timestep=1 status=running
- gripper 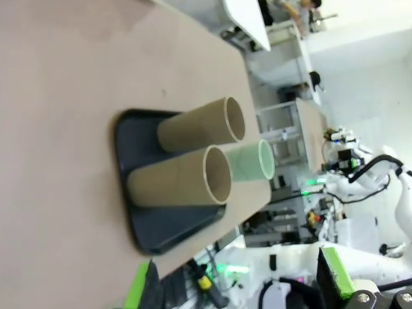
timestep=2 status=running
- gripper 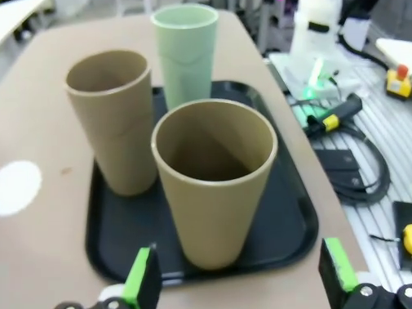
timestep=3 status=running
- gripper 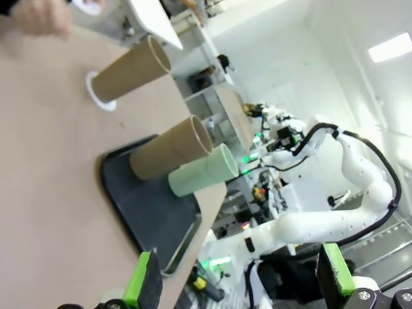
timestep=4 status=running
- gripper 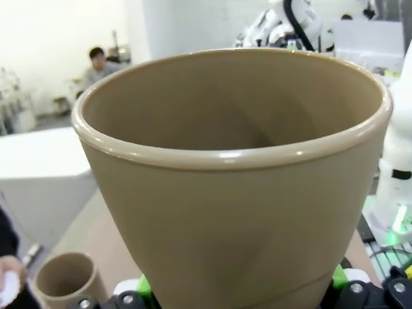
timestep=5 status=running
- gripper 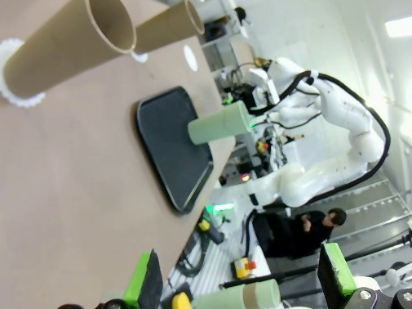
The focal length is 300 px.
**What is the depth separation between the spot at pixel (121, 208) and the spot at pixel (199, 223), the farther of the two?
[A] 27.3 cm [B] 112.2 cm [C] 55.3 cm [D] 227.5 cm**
C

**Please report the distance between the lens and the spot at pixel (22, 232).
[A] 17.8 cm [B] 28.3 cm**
B

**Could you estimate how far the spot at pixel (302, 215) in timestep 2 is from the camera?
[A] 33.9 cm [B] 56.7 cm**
A

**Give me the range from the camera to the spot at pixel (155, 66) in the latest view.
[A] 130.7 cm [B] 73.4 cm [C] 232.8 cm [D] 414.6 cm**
B

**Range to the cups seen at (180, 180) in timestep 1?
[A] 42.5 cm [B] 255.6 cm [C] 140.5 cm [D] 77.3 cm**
A

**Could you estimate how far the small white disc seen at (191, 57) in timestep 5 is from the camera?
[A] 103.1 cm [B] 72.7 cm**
A

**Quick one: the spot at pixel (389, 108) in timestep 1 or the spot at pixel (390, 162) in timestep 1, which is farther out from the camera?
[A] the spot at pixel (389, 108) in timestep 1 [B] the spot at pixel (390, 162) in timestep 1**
A

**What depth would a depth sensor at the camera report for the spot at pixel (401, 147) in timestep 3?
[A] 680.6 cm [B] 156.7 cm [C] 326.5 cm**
C

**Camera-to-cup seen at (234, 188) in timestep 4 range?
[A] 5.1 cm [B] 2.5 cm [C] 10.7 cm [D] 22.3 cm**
A

